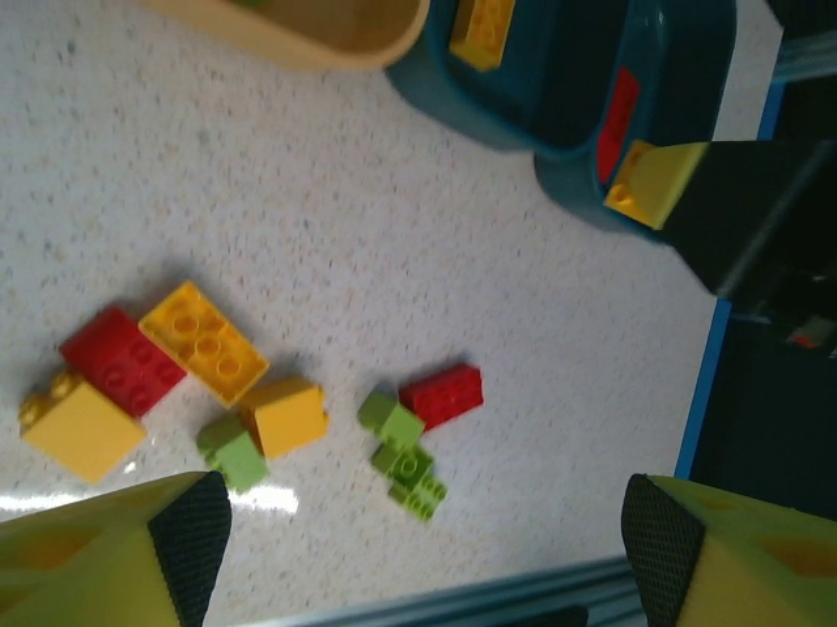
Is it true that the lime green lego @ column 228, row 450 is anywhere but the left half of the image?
no
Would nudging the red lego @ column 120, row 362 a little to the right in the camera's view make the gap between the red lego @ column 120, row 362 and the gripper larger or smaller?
smaller
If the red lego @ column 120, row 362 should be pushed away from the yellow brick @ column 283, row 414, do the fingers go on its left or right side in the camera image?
right
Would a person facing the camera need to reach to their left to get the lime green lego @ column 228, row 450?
no
